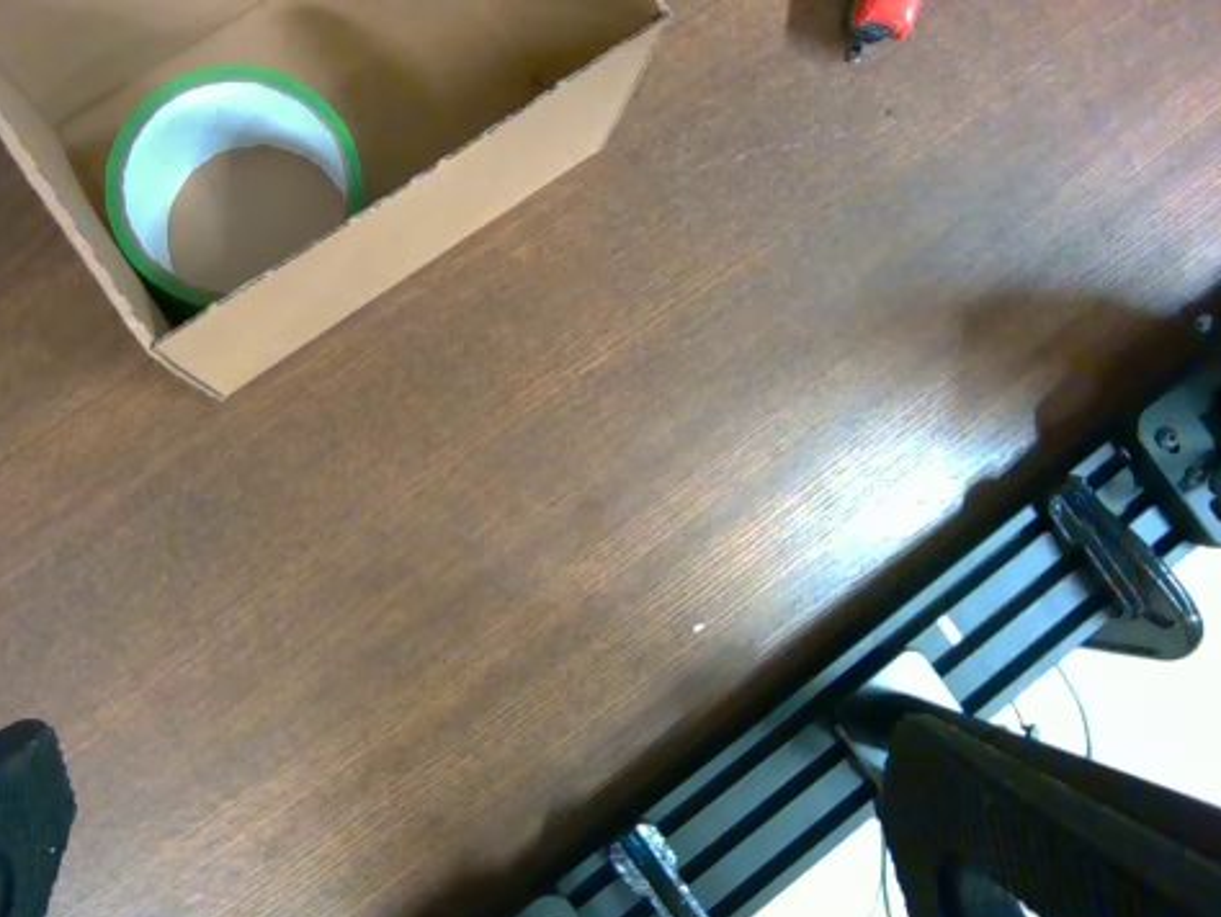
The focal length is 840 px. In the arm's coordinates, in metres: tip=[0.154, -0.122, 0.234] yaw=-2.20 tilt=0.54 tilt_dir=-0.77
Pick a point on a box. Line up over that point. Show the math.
Box: at (475, 88)
Going straight down, the gripper lands at: (433, 591)
Gap right in the picture ≈ 0.013 m
Gap up in the picture ≈ 0.213 m
Picture right, in the arm's axes = (cos(yaw), sin(yaw)) = (cos(-2.20), sin(-2.20)) = (-0.589, -0.808)
Picture up, in the arm's axes = (-sin(yaw), cos(yaw)) = (0.808, -0.589)
Move = gap right * picture right + gap up * picture up = 0.013 * (-0.589, -0.808) + 0.213 * (0.808, -0.589) = (0.164, -0.136) m
Target = tip + move = (0.154, -0.122) + (0.164, -0.136) = (0.318, -0.258) m
Length of the move = sqrt(0.164^2 + (-0.136)^2) = 0.213 m
Already lined up (within 0.02 m)? 0.213 >= 0.02, so no
